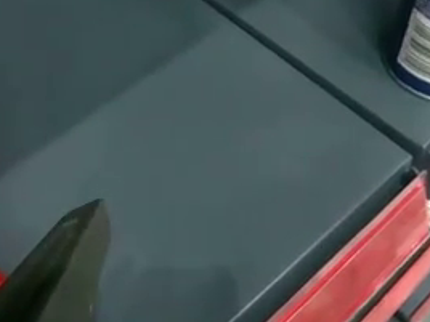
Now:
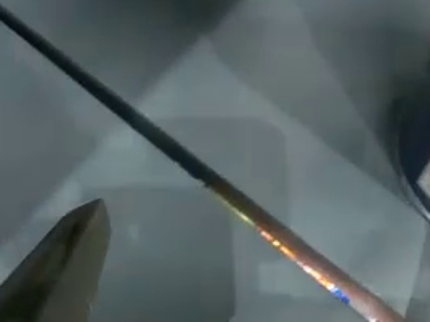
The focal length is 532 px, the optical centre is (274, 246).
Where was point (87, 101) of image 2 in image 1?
[205, 14]
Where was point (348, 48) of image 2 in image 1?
[358, 2]
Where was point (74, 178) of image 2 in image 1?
[196, 49]
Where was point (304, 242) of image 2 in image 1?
[329, 87]
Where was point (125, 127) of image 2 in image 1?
[228, 28]
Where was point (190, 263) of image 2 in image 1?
[263, 92]
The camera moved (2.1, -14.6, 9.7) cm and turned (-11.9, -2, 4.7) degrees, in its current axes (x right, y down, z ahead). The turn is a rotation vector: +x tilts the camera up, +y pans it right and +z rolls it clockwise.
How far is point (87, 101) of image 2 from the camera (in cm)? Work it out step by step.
Match in image 1: (205, 14)
Lens distortion: small
Without the rotation = (205, 14) rotated by (11.9, 2, -4.7) degrees = (191, -124)
Parallax in y = -124 - 101 = -225 px
Pixels from centre = -124 - 246 = -370 px
Depth = (focal length × move down - pixels from centre × move ahead) / parallax = (532 × (-14.6) - (-370) × 9.7) / (-225) = (-7767.2 - (-3589)) / (-225) = -4178.2 / (-225) = 18.6 cm
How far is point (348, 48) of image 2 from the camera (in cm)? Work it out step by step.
Match in image 1: (358, 2)
Lens distortion: small
Without the rotation = (358, 2) rotated by (11.9, 2, -4.7) degrees = (362, -158)
Parallax in y = -158 - 48 = -206 px
Pixels from centre = -158 - 246 = -404 px
Depth = (focal length × move down - pixels from centre × move ahead) / parallax = (532 × (-14.6) - (-404) × 9.7) / (-206) = (-7767.2 - (-3918.8)) / (-206) = -3848.4 / (-206) = 18.7 cm
